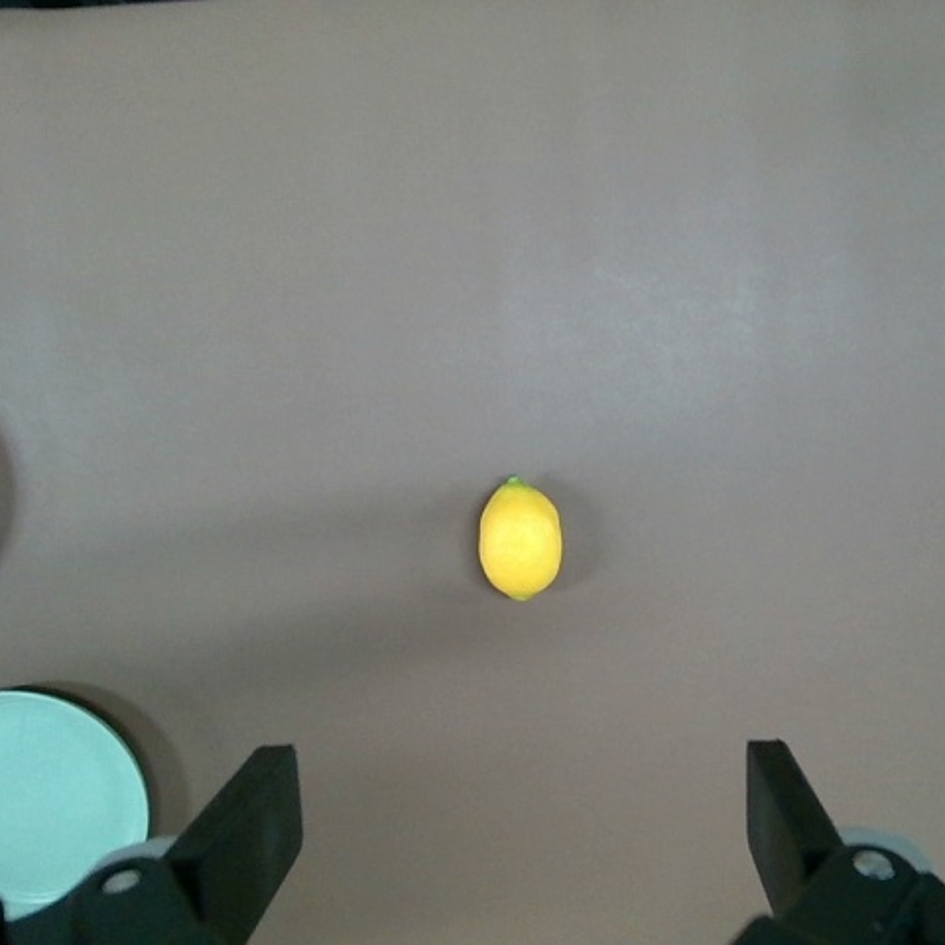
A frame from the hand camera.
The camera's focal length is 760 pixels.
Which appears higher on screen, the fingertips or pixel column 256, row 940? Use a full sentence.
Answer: In the shot, the fingertips appear higher than pixel column 256, row 940.
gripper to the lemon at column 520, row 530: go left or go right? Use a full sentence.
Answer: To reach the lemon at column 520, row 530, the hand has to go left.
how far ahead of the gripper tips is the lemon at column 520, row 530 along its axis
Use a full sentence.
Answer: To be level with the lemon at column 520, row 530, the gripper must still advance 38.6 centimeters.
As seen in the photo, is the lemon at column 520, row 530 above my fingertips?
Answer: Yes.
